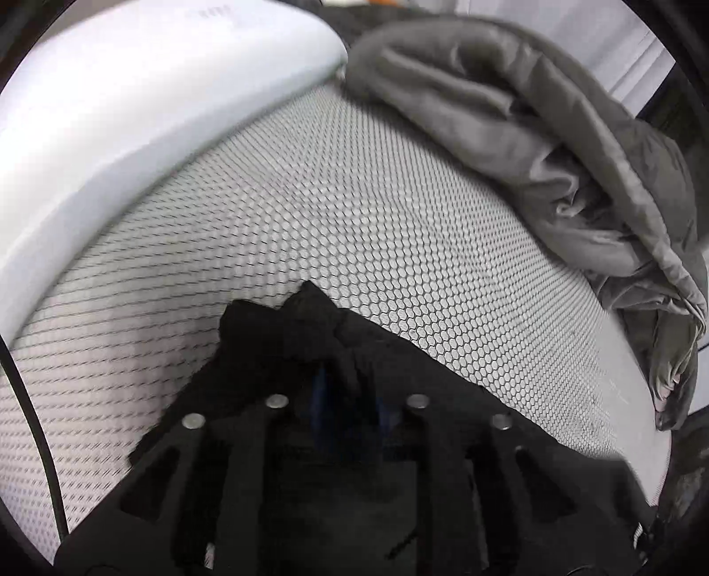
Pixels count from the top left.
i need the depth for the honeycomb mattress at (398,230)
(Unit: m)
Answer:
0.234 metres
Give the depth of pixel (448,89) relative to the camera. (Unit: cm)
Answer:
25.0 centimetres
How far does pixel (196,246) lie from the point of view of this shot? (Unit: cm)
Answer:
16.8 centimetres
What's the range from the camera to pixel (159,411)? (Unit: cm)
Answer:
11.5 centimetres
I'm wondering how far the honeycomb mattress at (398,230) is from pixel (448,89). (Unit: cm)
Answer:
20.5 centimetres
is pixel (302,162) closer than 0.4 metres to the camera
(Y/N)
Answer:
Y
